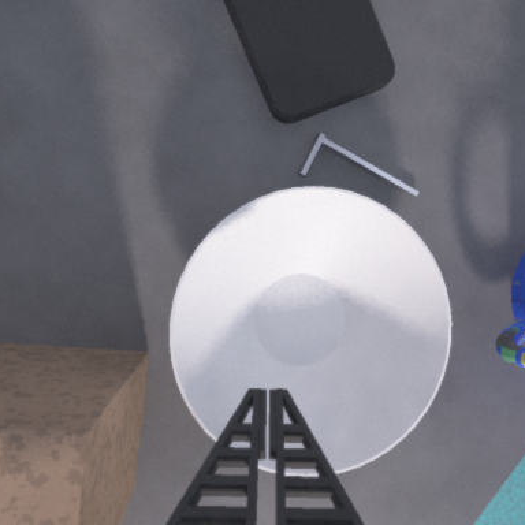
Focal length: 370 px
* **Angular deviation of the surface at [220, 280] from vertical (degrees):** 50
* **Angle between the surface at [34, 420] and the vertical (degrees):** 0
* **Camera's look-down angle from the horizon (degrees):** 83
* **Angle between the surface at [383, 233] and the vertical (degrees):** 43
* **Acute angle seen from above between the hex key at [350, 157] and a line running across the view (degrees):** 27
